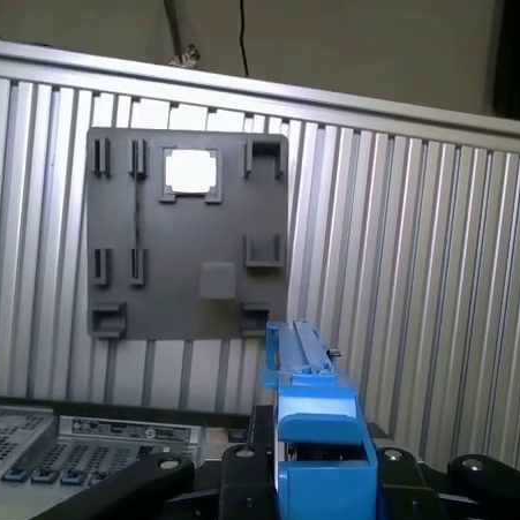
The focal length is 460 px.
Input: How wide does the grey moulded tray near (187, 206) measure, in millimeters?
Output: Somewhere near 203 mm.
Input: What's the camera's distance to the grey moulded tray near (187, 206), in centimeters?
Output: Maybe 47.2 cm.
